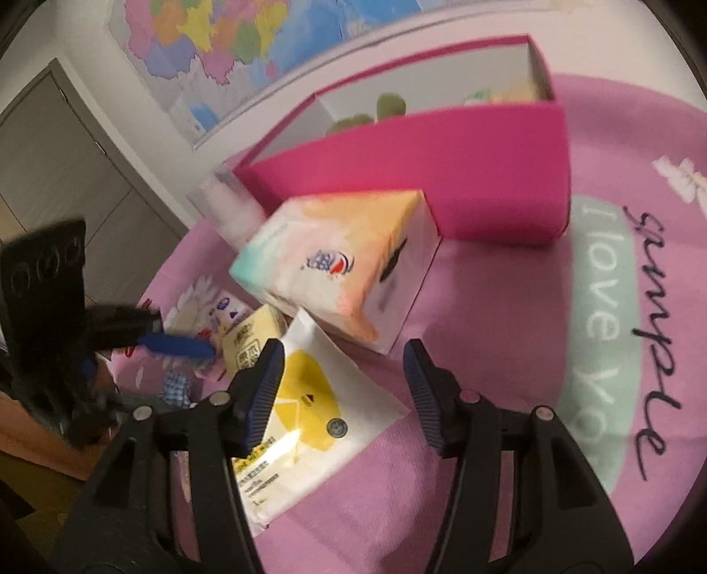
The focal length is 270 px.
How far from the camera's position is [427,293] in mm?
164

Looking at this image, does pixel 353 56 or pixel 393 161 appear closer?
pixel 393 161

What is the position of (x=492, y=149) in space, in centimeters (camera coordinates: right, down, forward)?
(6.9, -5.9, 10.1)

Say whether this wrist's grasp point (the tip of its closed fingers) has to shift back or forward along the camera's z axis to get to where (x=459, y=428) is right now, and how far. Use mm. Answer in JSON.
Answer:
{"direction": "back", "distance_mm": 63}

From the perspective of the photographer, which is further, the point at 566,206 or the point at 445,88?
the point at 445,88

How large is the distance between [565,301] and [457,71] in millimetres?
233

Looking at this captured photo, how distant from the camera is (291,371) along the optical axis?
0.457ft

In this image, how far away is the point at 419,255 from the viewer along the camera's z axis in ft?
0.52

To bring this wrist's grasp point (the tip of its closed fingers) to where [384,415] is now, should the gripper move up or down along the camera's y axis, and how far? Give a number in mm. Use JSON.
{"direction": "down", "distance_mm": 31}

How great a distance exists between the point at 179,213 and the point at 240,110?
113.3 cm

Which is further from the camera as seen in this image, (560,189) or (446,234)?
(446,234)

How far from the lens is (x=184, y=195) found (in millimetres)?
1148

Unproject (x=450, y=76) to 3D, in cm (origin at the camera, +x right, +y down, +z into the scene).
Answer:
(10.9, -20.4, 20.3)

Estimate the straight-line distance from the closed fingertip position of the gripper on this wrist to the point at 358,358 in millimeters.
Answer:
33

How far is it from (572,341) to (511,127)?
0.10 meters

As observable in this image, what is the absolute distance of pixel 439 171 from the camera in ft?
0.43

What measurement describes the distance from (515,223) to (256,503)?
0.725ft

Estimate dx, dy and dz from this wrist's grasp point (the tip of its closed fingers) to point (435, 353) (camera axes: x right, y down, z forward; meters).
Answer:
(0.049, 0.004, 0.008)

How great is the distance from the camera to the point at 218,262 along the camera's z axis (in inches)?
13.91

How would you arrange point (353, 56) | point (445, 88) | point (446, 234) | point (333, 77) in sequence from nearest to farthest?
point (446, 234) → point (445, 88) → point (353, 56) → point (333, 77)

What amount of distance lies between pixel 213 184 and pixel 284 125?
0.14 m

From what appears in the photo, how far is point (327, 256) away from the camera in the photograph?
0.466ft

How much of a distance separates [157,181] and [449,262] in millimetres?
1600

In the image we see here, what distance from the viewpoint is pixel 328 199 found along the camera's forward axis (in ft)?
0.60

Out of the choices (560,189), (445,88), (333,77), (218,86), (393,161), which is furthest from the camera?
(218,86)

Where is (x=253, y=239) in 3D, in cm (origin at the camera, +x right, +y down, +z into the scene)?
(-6.8, -2.9, 19.9)

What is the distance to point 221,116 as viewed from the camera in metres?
0.52
